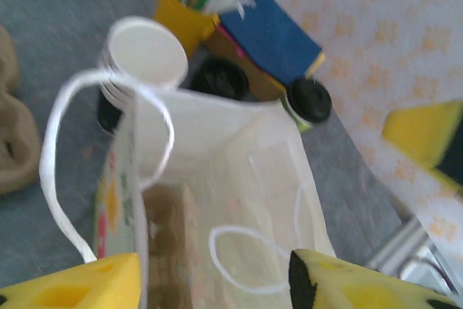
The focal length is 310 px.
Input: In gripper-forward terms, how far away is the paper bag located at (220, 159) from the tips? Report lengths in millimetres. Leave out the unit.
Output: 216
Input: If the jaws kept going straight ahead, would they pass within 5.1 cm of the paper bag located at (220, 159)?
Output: Nope
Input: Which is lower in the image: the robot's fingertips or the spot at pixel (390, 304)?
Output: The spot at pixel (390, 304)
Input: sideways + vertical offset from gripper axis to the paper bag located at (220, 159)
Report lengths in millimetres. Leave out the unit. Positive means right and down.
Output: (8, 75)
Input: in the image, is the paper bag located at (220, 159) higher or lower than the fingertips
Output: Higher
